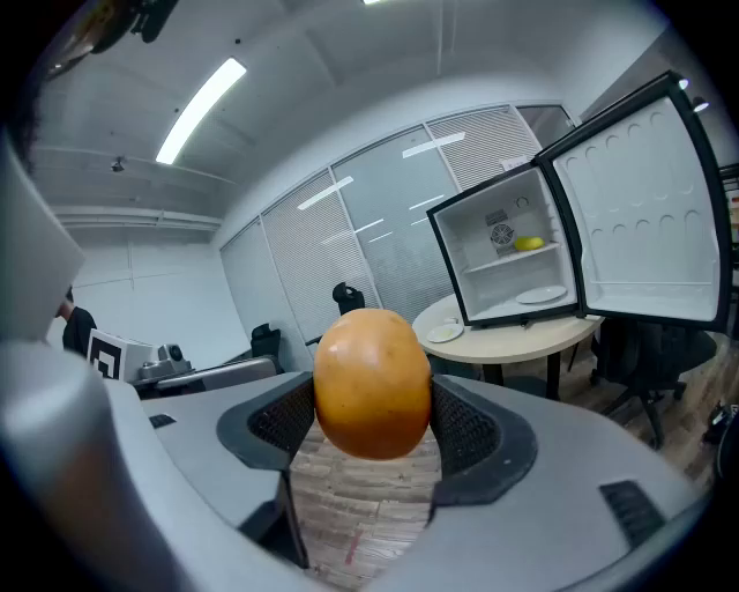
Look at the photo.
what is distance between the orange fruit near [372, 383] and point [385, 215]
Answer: Best guess: 1695 mm.
